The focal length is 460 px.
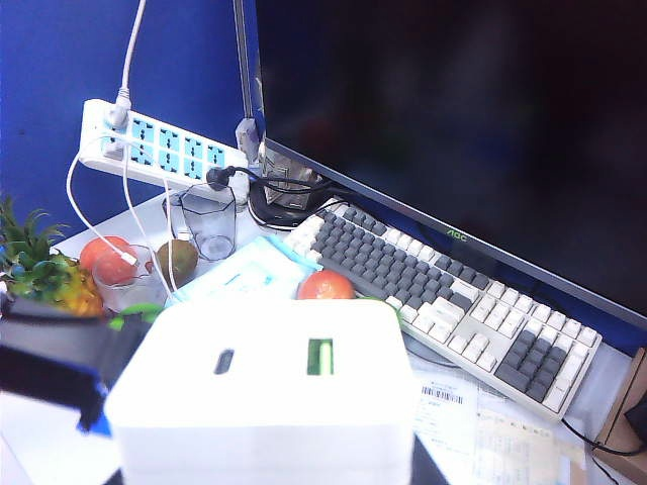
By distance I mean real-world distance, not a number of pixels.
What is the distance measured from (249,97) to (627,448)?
80.0 cm

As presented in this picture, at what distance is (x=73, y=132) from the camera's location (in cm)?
67.3

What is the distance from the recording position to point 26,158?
0.639 meters

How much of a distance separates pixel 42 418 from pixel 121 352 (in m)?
0.368

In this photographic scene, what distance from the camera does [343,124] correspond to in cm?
54.3

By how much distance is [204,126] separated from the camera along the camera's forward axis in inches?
33.90

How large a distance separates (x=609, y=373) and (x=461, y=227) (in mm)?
302

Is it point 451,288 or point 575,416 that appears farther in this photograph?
point 451,288

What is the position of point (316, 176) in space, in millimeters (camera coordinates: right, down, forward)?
(-20, -106, 753)

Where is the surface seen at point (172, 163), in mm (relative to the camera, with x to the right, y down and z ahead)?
(-246, -122, 722)

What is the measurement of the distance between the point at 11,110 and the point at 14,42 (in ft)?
0.282

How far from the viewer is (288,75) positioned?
0.553 m

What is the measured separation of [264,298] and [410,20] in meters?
0.379

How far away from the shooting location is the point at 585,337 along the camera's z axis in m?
0.576

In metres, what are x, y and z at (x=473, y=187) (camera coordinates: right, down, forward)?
(0.150, -0.055, 0.477)

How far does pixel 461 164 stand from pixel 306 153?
22.0 centimetres

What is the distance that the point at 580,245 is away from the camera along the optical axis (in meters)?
0.439

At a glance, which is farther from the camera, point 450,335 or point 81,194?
point 81,194

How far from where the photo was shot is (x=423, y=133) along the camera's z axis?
480mm

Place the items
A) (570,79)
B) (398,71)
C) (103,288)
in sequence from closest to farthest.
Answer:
(570,79) < (398,71) < (103,288)

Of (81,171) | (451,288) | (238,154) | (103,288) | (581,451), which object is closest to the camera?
(581,451)

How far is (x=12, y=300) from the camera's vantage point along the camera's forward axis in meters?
0.270

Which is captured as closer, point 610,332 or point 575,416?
point 575,416
